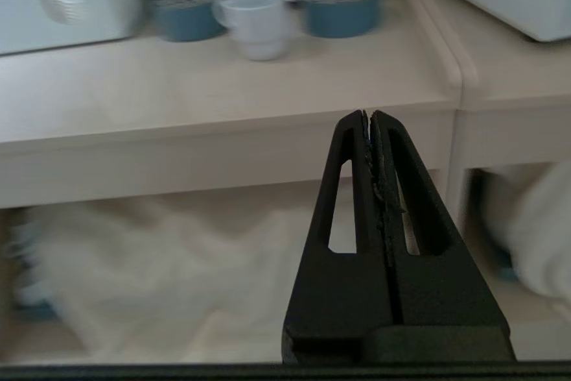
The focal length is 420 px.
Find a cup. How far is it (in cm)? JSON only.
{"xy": [252, 13], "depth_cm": 49.9}
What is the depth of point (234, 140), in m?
0.457
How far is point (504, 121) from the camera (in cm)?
45.6
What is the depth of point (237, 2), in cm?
54.2
